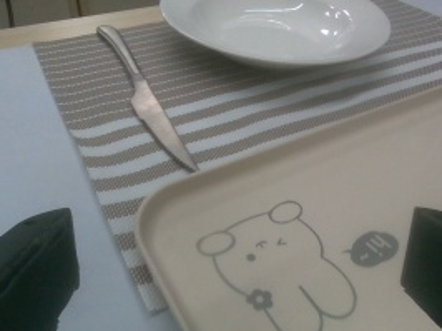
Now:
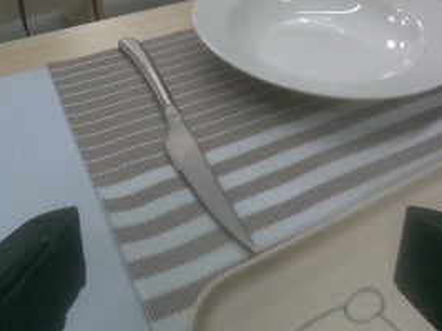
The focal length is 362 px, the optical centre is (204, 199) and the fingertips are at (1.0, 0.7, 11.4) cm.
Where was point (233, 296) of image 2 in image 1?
[177, 203]
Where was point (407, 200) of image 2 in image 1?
[330, 142]
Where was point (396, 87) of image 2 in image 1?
[327, 58]
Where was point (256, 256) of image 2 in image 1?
[197, 172]
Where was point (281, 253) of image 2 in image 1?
[219, 172]
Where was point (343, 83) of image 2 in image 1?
[279, 55]
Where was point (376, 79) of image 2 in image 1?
[311, 55]
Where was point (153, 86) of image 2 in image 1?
[124, 60]
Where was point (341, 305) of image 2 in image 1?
[267, 211]
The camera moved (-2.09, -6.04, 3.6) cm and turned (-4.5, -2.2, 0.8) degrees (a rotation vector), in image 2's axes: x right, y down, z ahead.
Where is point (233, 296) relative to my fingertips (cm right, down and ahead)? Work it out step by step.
Same point in image 1: (177, 203)
Lens distortion: small
Corrected for the turn = (177, 203) rotated by (4.5, 2.2, -0.8) degrees = (191, 175)
Shift in y = 175 - 296 = -121 px
Pixels from centre = 175 - 199 = -24 px
Depth = (focal length × move down - pixels from centre × move ahead) / shift = (362 × (-6.04) - (-24) × 3.6) / (-121) = (-2186.48 - (-86.4)) / (-121) = -2100.08 / (-121) = 17.4 cm
Right of the camera = (x - centre x) × depth / focal length = (233 - 204) × 17.4 / 362 = 1.4 cm
Down from the camera = (y - centre y) × depth / focal length = (296 - 199) × 17.4 / 362 = 4.7 cm
From the fingertips = (right, down, depth) - fingertips = (1.4, 4.7, 17.4) - (1.0, 0.7, 11.4) = (0.4, 4.0, 6.0) cm
Would the fingertips close on that exact spot? no
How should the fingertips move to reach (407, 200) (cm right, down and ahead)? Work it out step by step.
Same point in image 1: (330, 142)
Lens distortion: small
Corrected for the turn = (330, 142) rotated by (4.5, 2.2, -0.8) degrees = (347, 109)
Shift in y = 109 - 200 = -91 px
Pixels from centre = 109 - 199 = -90 px
Depth = (focal length × move down - pixels from centre × move ahead) / shift = (362 × (-6.04) - (-90) × 3.6) / (-91) = (-2186.48 - (-324)) / (-91) = -1862.48 / (-91) = 20.5 cm
Right of the camera = (x - centre x) × depth / focal length = (407 - 204) × 20.5 / 362 = 11.5 cm
Down from the camera = (y - centre y) × depth / focal length = (200 - 199) × 20.5 / 362 = 0.1 cm
From the fingertips = (right, down, depth) - fingertips = (11.5, 0.1, 20.5) - (1.0, 0.7, 11.4) = (10.5, -0.6, 9.1) cm
Would the fingertips close on that exact spot? no
